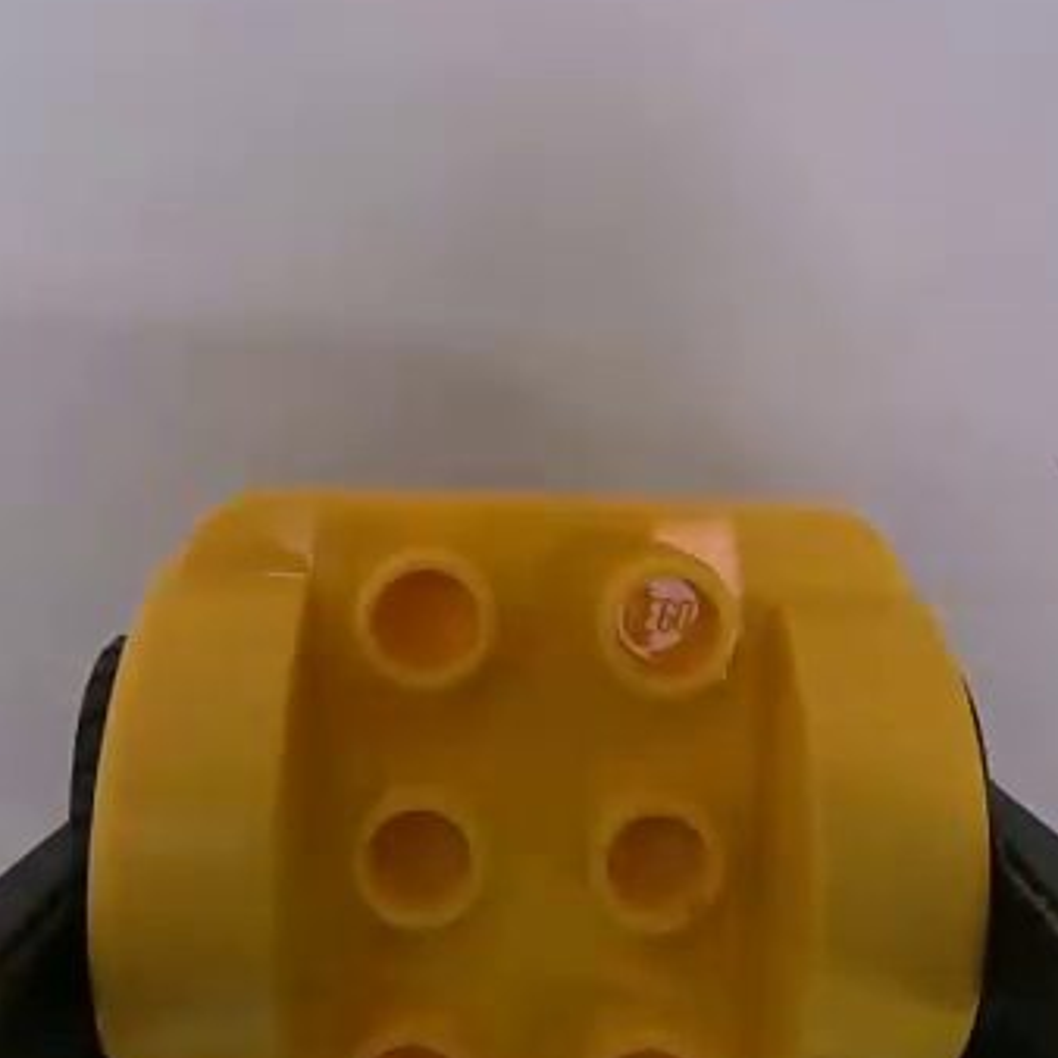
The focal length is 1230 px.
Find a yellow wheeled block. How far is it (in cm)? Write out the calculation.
Position in the image: (527, 824)
Edge pixels: (95, 824), (984, 824)
Apparent size = 984 - 95 = 889 px
Real size ≈ 5.3 cm
Distance from the camera = focal length * real size / apparent size = 1230 * 5.3 / 889 = 7.3 cm
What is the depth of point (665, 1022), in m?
0.060
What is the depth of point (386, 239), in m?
0.116
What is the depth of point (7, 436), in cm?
12.1
